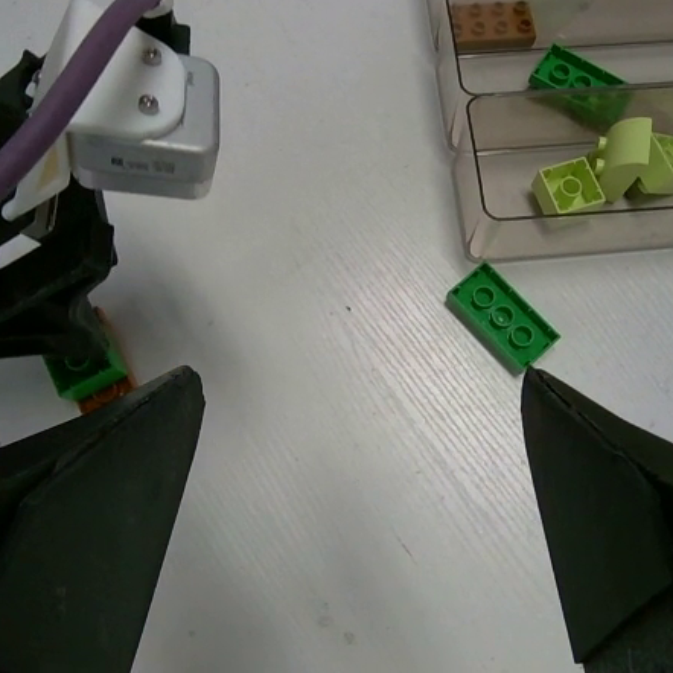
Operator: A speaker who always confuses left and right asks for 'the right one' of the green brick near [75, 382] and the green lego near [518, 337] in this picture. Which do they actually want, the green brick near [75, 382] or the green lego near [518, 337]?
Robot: the green brick
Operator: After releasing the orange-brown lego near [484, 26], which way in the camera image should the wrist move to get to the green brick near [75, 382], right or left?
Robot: left
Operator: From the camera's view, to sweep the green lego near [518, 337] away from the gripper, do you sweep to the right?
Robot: yes
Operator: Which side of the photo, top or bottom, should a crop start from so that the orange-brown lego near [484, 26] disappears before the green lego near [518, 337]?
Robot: top
